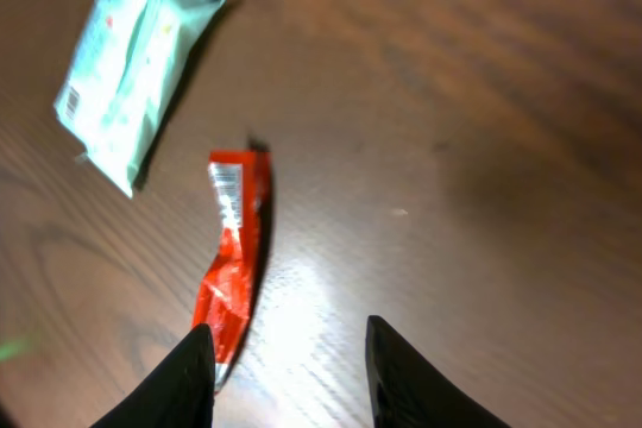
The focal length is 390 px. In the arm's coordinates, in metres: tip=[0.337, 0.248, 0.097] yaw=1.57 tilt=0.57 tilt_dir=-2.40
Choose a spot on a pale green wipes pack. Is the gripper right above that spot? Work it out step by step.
Pale green wipes pack: pixel (143, 33)
Going straight down, the gripper lands at: (366, 278)
Offset right in the picture: about -0.116 m
Offset up in the picture: about 0.129 m
Picture right, in the arm's axes = (cos(yaw), sin(yaw)) = (cos(1.57), sin(1.57)) = (0.001, 1.000)
Picture up, in the arm's axes = (-sin(yaw), cos(yaw)) = (-1.000, 0.001)
Move = offset right * picture right + offset up * picture up = -0.116 * (0.001, 1.000) + 0.129 * (-1.000, 0.001) = (-0.129, -0.116) m
New position = tip + move = (0.337, 0.248) + (-0.129, -0.116) = (0.208, 0.132) m
Distance to move = sqrt((-0.129)^2 + (-0.116)^2) = 0.173 m
Lined up (within 0.02 m)? 0.173 >= 0.02, so no
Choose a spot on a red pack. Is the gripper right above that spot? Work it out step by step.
Red pack: pixel (240, 168)
Going straight down, the gripper lands at: (366, 278)
Offset right in the picture: about -0.061 m
Offset up in the picture: about 0.055 m
Picture right, in the arm's axes = (cos(yaw), sin(yaw)) = (cos(1.57), sin(1.57)) = (0.001, 1.000)
Picture up, in the arm's axes = (-sin(yaw), cos(yaw)) = (-1.000, 0.001)
Move = offset right * picture right + offset up * picture up = -0.061 * (0.001, 1.000) + 0.055 * (-1.000, 0.001) = (-0.055, -0.061) m
New position = tip + move = (0.337, 0.248) + (-0.055, -0.061) = (0.282, 0.187) m
Distance to move = sqrt((-0.055)^2 + (-0.061)^2) = 0.082 m
Lined up (within 0.02 m)? 0.082 >= 0.02, so no
